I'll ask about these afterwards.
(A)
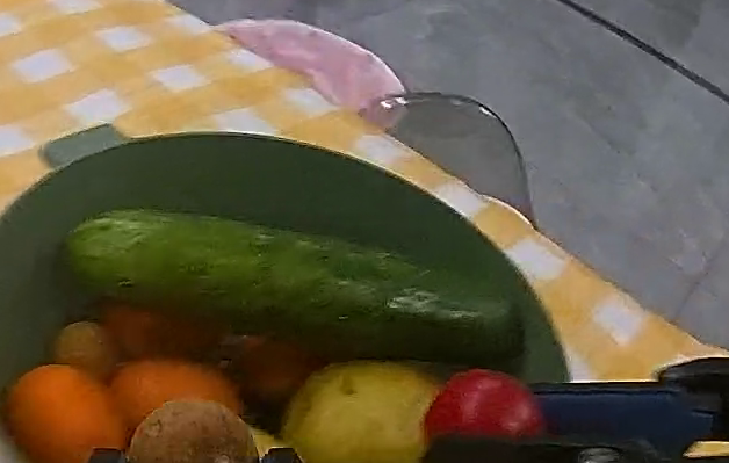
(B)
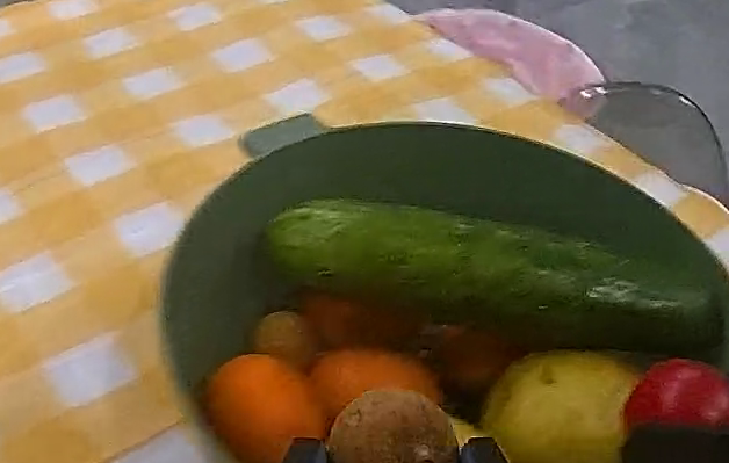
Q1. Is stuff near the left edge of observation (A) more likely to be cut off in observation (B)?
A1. no

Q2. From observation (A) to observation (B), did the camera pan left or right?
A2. left

